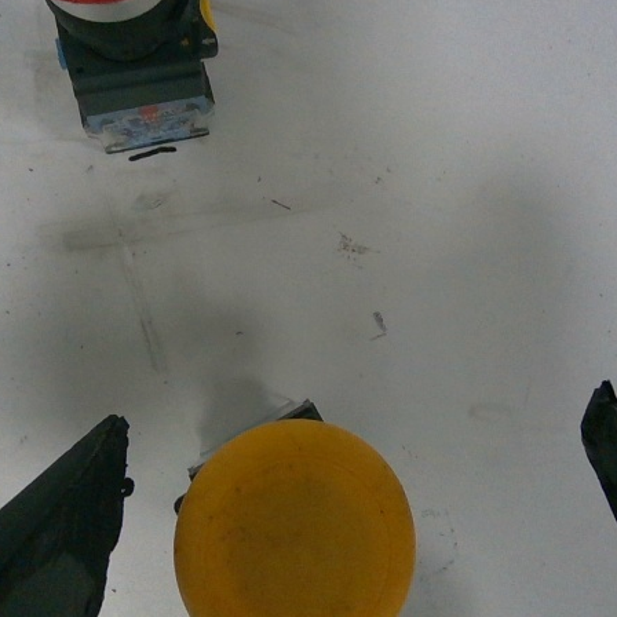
(1) What is the Euclidean distance from the gripper fingertips to the yellow cap seen at (296, 528)? Use centimeters.
Solution: My estimate: 2.2 cm.
